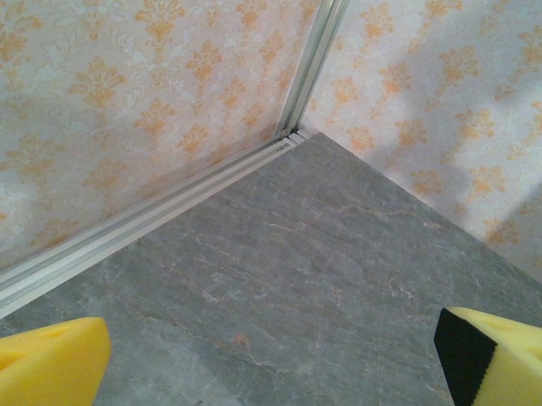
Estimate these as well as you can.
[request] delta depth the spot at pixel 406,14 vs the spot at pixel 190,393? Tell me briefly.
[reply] Looks like 7.7 inches.
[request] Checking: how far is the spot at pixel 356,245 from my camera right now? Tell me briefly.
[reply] I'd say 19.4 inches.
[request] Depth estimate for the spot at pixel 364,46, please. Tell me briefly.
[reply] 22.0 inches, roughly.
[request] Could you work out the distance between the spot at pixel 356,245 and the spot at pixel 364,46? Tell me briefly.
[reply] I get 13.3 inches.
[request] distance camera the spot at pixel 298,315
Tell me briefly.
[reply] I'd estimate 15.4 inches.
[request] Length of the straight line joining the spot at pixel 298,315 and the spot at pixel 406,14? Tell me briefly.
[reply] Approximately 18.4 inches.
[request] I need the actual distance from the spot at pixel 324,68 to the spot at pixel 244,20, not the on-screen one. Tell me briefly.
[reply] About 9.3 inches, straight-line.
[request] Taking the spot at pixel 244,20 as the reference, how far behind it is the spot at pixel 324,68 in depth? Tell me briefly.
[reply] 7.6 inches farther.
